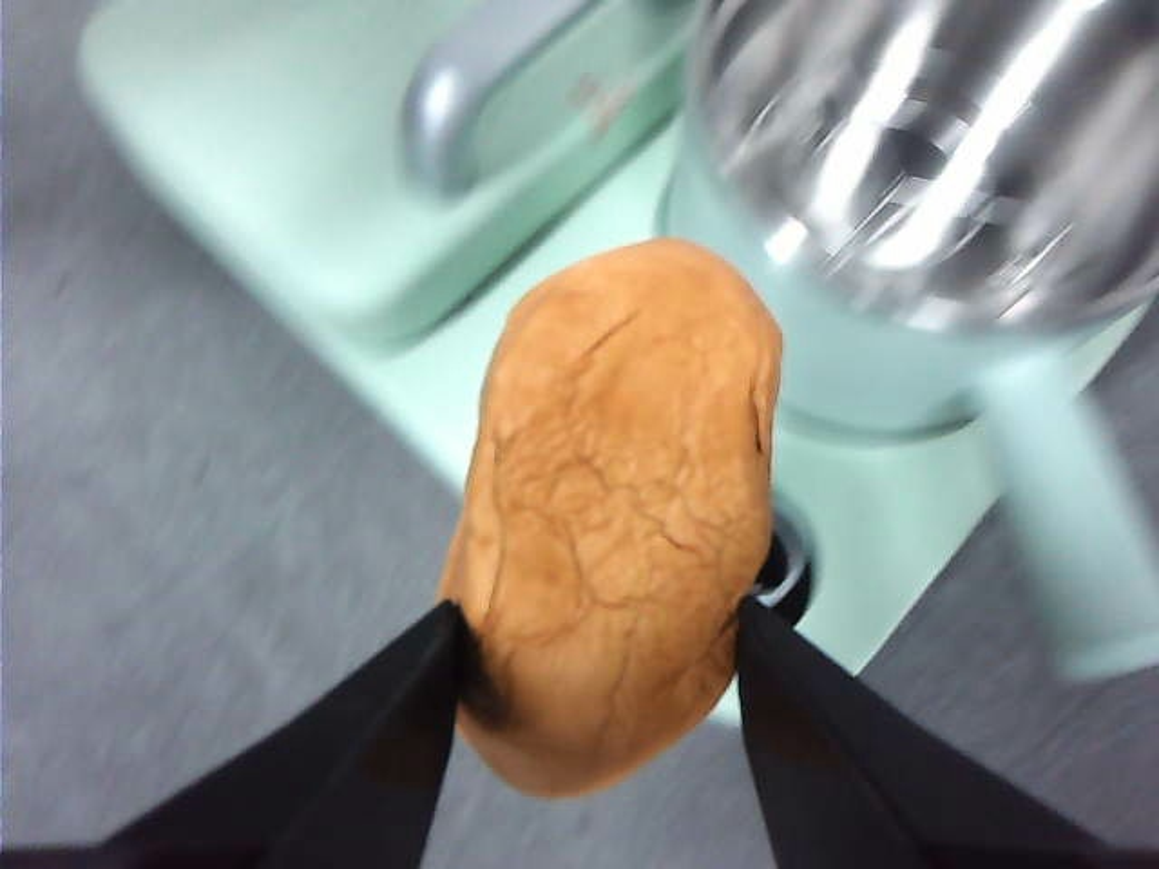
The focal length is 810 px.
how wide is the orange-brown potato, more than 7 centimetres? Return a boolean. Answer: False
Okay, and how long is the orange-brown potato? Tell me briefly. Answer: 8.2 centimetres, roughly.
